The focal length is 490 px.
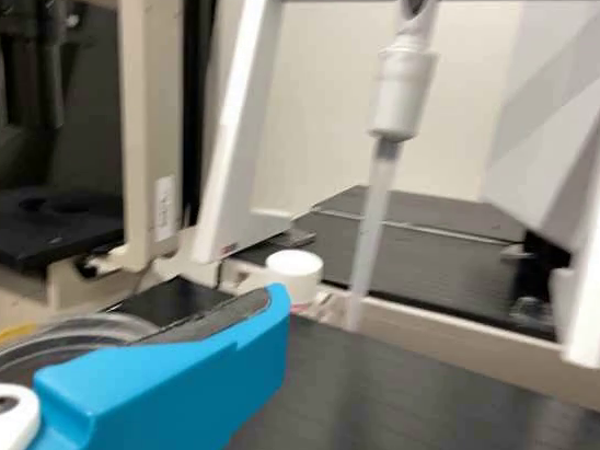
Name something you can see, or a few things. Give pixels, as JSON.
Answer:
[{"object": "clear round petri dish", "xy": [53, 342]}]

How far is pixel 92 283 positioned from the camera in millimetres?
480

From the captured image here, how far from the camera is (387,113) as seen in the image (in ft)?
1.176

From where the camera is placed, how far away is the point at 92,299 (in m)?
0.484

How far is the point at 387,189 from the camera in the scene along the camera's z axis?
0.378m

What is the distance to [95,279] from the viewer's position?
1.581ft

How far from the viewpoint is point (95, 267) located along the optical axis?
478 millimetres

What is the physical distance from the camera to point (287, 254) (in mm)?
407
